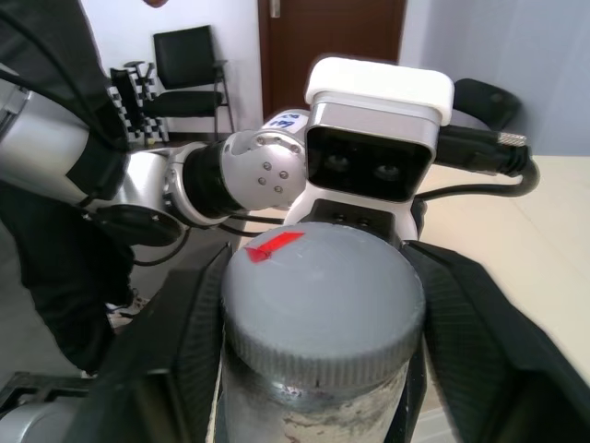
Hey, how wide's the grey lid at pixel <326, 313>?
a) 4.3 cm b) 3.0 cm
a) 4.3 cm
